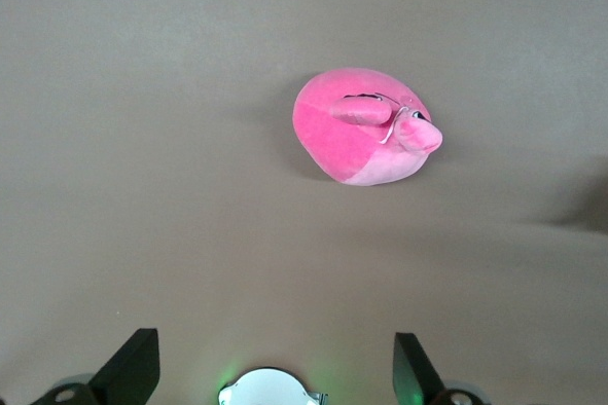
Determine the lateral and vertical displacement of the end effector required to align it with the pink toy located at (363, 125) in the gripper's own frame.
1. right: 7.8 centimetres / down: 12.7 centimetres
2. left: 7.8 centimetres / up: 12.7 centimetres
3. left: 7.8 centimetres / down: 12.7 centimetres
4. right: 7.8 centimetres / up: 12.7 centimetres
4.

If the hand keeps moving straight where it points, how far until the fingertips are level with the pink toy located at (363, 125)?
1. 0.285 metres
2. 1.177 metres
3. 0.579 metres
1.

